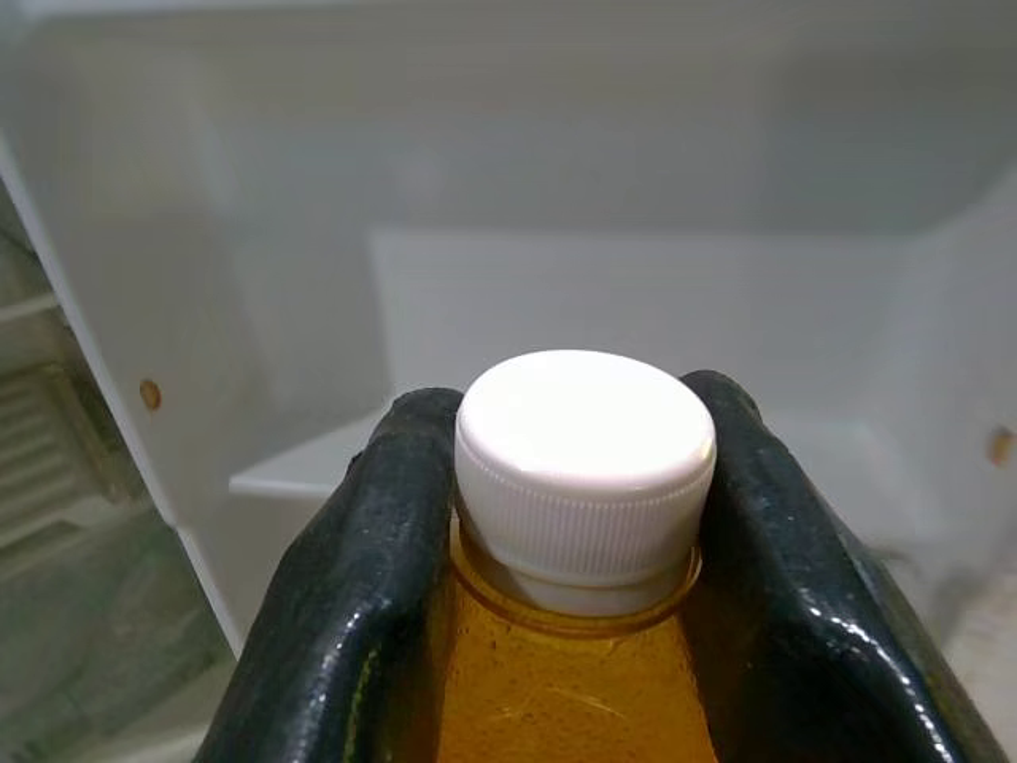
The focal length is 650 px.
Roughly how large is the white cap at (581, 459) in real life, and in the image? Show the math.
True size ≈ 3.1 cm
Endpoints: (548, 610), (605, 354)
Size in the image = sqrt((605 - 548)^2 + (610 - 354)^2) = 262 px
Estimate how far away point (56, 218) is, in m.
0.223
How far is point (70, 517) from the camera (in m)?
0.472
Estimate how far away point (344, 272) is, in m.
0.290
